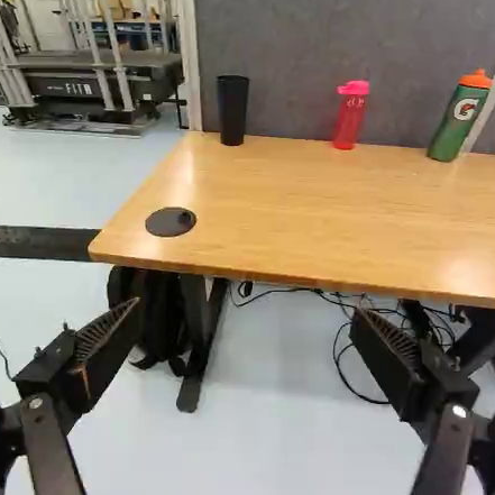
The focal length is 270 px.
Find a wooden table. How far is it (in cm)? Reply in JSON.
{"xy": [326, 209], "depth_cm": 54.9}
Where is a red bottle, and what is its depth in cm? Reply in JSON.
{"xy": [351, 115], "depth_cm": 72.0}
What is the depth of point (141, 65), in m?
2.369
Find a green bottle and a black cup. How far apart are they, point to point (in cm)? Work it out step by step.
Green bottle: at (458, 121), depth ≈ 66.8 cm
Black cup: at (232, 109), depth ≈ 70.2 cm
Difference across the image ≈ 57.8 cm
Depth difference = 70.2 - 66.8 = 3.4 cm
Distance = sqrt(difference across the image^2 + depth difference^2) = sqrt(57.8^2 + 3.4^2) = 57.9 cm
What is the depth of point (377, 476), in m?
0.726
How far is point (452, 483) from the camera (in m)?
0.079
